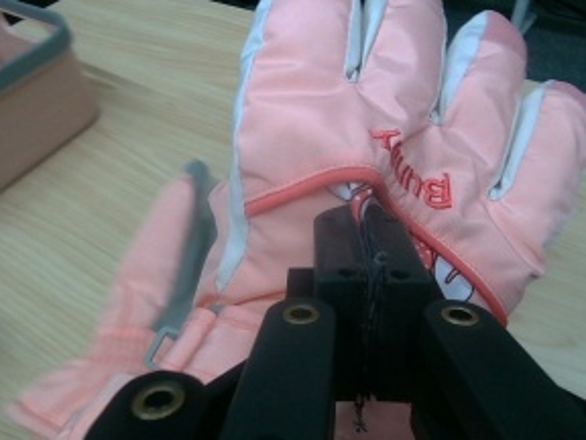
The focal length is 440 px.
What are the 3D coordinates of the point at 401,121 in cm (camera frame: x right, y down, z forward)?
(2.9, -2.6, 11.7)

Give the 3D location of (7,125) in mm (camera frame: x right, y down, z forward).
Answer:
(-227, -75, 360)

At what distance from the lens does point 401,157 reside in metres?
0.12

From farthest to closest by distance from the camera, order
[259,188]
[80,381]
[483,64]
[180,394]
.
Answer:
[80,381]
[483,64]
[259,188]
[180,394]

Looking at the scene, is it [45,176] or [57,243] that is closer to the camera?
[57,243]

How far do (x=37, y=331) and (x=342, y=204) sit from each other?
272mm

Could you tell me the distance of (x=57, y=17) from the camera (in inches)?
15.08

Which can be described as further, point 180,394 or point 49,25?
point 49,25

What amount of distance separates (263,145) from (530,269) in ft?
0.27

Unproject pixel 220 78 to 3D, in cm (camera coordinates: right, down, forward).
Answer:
(-7.4, -14.6, 46.2)

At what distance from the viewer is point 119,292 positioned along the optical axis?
0.845 ft

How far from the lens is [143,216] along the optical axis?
0.35m

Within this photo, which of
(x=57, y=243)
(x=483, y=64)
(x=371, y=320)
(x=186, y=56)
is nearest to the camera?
(x=371, y=320)

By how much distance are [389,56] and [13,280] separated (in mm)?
314

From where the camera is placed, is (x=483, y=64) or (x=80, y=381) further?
(x=80, y=381)

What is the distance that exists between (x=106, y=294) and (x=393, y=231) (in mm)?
266

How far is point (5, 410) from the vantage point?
263mm

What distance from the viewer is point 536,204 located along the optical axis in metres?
0.13

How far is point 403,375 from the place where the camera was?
0.08 metres

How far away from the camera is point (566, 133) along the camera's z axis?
0.449 feet

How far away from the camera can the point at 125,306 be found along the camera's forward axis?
0.25 meters

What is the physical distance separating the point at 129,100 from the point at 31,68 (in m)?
0.10
